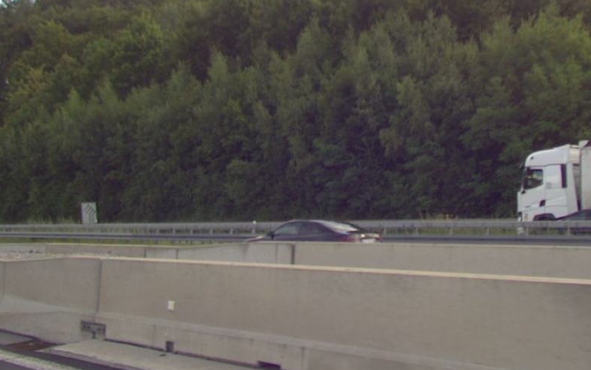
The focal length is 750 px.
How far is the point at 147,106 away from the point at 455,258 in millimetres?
66520

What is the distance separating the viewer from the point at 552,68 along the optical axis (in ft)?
144

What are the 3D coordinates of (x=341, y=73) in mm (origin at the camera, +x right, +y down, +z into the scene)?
(3281, -7655, 53646)

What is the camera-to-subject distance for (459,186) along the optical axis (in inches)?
1758

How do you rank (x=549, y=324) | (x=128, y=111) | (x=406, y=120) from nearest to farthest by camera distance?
1. (x=549, y=324)
2. (x=406, y=120)
3. (x=128, y=111)

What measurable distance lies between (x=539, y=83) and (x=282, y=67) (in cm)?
2371

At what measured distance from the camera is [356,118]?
163ft

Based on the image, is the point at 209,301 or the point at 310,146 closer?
the point at 209,301

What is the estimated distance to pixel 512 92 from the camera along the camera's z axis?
4432 cm

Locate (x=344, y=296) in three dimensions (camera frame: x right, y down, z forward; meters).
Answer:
(0.41, 0.90, 6.19)

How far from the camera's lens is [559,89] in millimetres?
41477

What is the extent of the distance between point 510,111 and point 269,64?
966 inches

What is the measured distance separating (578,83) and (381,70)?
1493 centimetres

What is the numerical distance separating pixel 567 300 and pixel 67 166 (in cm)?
7965

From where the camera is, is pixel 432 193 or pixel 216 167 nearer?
pixel 432 193

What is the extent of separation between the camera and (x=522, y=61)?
148 ft

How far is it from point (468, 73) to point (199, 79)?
3495cm

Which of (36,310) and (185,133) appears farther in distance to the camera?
(185,133)

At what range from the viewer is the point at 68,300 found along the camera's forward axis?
30.4 feet

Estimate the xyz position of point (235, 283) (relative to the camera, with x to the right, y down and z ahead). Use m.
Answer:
(-0.57, 0.91, 7.18)

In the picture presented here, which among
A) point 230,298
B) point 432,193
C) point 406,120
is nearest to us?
point 230,298

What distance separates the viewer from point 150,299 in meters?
8.12

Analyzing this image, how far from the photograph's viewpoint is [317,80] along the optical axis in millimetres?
57211
